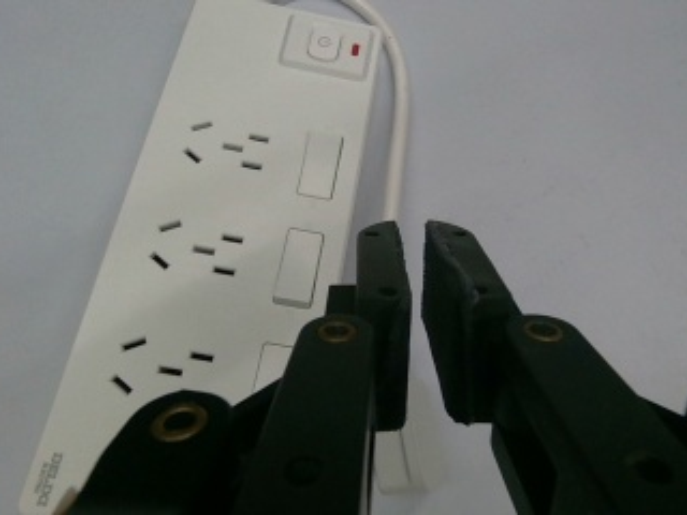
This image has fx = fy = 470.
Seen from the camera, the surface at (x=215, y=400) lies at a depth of 6.4cm.
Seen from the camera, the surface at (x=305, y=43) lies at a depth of 20.4cm.
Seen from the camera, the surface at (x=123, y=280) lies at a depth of 17.0cm.
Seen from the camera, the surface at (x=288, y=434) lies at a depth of 5.6cm.
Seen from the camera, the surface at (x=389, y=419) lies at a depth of 8.4cm.
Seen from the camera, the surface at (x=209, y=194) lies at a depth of 18.2cm.
